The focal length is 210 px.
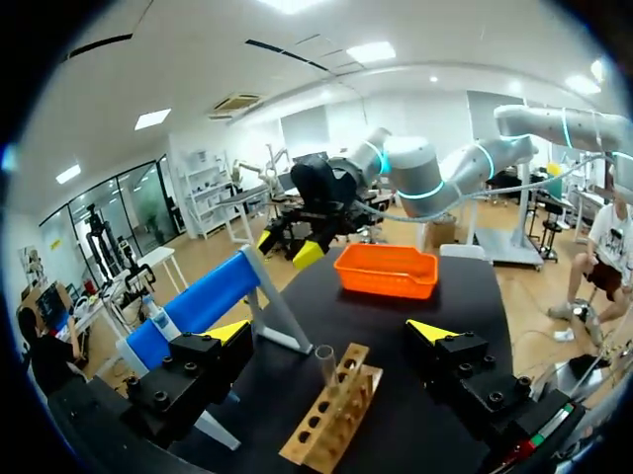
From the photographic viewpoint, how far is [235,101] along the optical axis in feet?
9.784

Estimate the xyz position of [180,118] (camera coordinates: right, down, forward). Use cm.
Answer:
(-281.3, -248.1, 275.2)

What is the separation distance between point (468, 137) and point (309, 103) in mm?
3951

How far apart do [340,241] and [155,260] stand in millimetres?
2131

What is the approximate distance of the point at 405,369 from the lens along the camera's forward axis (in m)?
0.358

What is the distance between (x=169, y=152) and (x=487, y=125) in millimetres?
7258

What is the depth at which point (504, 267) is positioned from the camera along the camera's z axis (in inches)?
60.87

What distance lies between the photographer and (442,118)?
11.811 ft

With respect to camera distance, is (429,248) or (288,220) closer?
(288,220)

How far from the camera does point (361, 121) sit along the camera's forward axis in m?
4.618

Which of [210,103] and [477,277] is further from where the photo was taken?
[210,103]

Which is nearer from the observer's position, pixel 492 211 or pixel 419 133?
pixel 492 211

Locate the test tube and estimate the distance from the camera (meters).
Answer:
[324, 367], 0.221 meters

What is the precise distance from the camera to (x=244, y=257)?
0.358 meters

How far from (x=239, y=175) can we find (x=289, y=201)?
1.178 meters

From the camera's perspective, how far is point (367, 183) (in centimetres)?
37.3

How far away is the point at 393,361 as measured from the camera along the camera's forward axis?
383mm

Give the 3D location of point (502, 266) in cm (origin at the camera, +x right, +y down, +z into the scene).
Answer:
(179.9, 19.5, 156.9)
